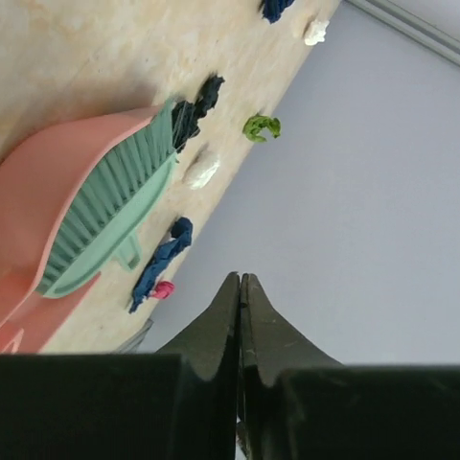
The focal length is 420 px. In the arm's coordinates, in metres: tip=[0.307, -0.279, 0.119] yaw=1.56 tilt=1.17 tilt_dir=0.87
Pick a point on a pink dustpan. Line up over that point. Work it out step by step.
Pink dustpan: at (24, 224)
Where the gripper would land: (61, 182)
Error right in the image ≈ -0.020 m
Error up in the image ≈ -0.003 m
Image right, in the arm's axes = (cos(yaw), sin(yaw)) = (cos(1.56), sin(1.56)) = (0.011, 1.000)
Image up, in the arm's axes = (-sin(yaw), cos(yaw)) = (-1.000, 0.011)
Move = error right × image right + error up × image up = -0.020 × (0.011, 1.000) + (-0.003) × (-1.000, 0.011) = (0.003, -0.020) m
New position = tip + move = (0.307, -0.279) + (0.003, -0.020) = (0.310, -0.299) m
Distance to move = √(0.003² + (-0.020)²) = 0.02022 m
Lined up before the move (within 0.02 m)? 0.02022 ≥ 0.02, so no
